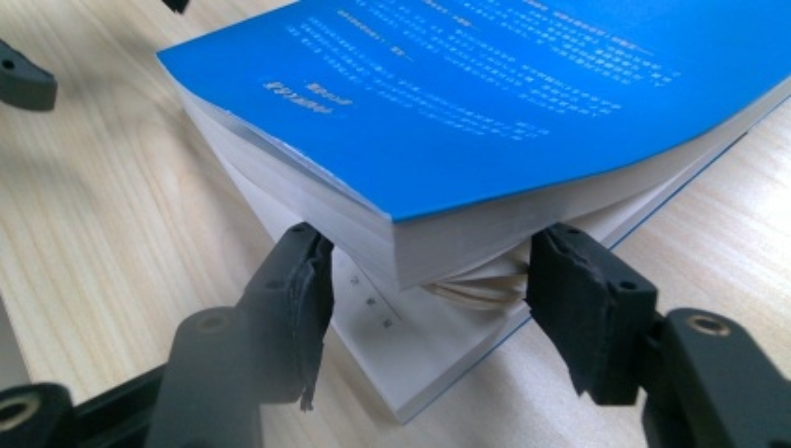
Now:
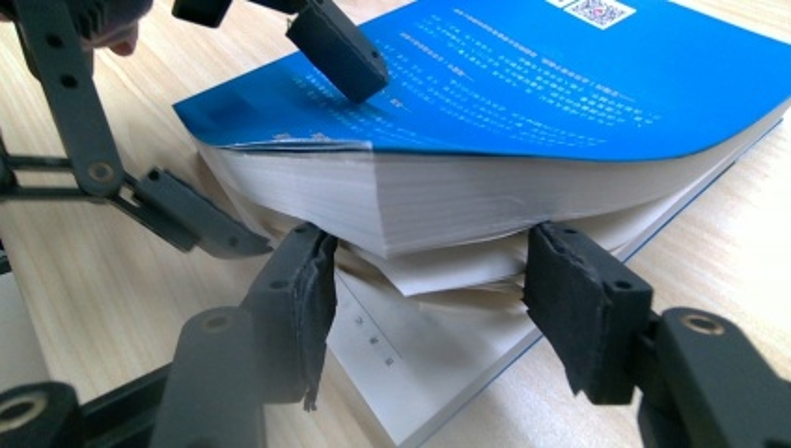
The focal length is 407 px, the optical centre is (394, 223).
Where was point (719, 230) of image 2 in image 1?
[731, 200]
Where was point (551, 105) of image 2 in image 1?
[564, 57]
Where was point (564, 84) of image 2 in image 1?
[577, 36]
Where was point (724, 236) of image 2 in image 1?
[736, 205]
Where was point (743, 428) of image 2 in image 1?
on the gripper
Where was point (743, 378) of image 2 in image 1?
on the gripper
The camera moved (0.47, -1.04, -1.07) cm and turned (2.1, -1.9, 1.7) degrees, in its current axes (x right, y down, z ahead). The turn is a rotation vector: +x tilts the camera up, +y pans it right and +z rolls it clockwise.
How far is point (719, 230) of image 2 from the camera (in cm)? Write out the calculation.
Same point in image 1: (731, 200)
Lens distortion: small
Without the rotation = (731, 200) rotated by (-2.1, 1.9, -1.7) degrees = (753, 204)
Shift in x = 753 − 719 = 34 px
Pixels from centre = 753 − 394 = 359 px
Depth = (focal length × move right − pixels from centre × move ahead) / shift = (407 × 0.47 − 359 × (-1.07)) / 34 = (191.29 − (-384.13)) / 34 = 575.42 / 34 = 16.9 cm
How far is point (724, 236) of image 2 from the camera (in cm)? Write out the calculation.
Same point in image 1: (736, 205)
Lens distortion: small
Without the rotation = (736, 205) rotated by (-2.1, 1.9, -1.7) degrees = (759, 209)
Shift in x = 759 − 724 = 35 px
Pixels from centre = 759 − 394 = 365 px
Depth = (focal length × move right − pixels from centre × move ahead) / shift = (407 × 0.47 − 365 × (-1.07)) / 35 = (191.29 − (-390.55)) / 35 = 581.84 / 35 = 16.6 cm
